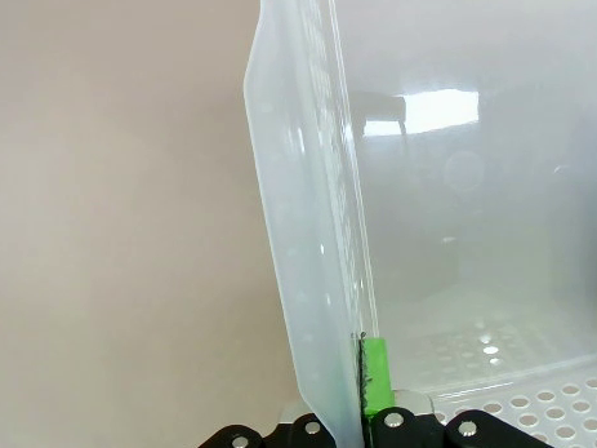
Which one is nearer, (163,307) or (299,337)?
(299,337)

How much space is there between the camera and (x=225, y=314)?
9.52 inches

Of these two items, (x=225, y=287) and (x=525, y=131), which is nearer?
(x=525, y=131)

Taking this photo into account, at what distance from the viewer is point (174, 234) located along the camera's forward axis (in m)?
0.239

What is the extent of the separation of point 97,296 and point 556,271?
25.6cm

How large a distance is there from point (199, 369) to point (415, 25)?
0.213 meters

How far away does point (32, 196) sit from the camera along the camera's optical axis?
261 millimetres

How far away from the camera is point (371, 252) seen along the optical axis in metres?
0.217

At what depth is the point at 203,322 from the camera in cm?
24.7

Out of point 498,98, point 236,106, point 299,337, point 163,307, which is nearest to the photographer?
point 299,337

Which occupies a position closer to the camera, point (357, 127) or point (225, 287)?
point (357, 127)

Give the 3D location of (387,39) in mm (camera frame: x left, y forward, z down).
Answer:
(-38, 194, -82)

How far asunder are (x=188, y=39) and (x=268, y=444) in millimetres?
186

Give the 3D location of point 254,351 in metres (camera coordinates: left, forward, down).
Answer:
(0.024, 0.243, 0.068)

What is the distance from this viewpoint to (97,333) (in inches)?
10.66

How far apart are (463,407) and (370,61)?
171mm

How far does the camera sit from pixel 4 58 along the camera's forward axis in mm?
245

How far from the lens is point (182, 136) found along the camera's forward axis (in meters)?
0.225

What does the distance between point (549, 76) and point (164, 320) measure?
0.234 m

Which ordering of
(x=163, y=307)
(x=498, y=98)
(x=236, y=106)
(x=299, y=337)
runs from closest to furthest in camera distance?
(x=299, y=337) → (x=498, y=98) → (x=236, y=106) → (x=163, y=307)

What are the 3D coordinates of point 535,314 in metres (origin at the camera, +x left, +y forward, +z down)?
(-0.118, 0.209, 0.045)

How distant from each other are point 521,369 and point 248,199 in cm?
16.5

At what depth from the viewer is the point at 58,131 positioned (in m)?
0.245
